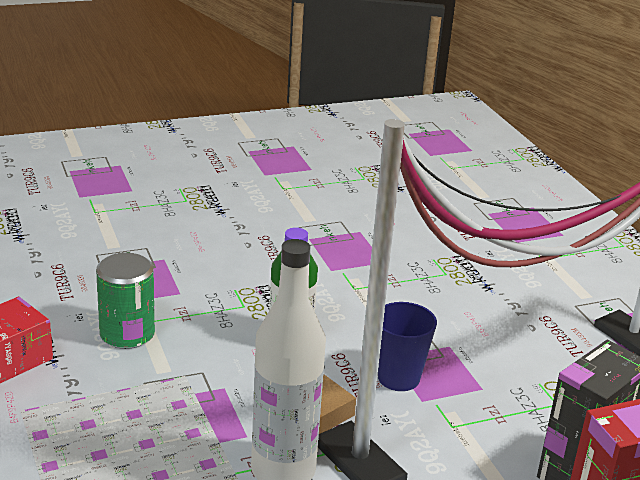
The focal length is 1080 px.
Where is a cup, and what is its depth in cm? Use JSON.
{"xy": [405, 350], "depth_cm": 135.4}
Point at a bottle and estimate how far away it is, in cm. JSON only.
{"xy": [288, 376], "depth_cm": 115.1}
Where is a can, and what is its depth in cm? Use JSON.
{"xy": [125, 300], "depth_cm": 139.8}
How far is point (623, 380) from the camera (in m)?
1.190
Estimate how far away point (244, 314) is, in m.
1.527
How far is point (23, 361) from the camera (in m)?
1.377
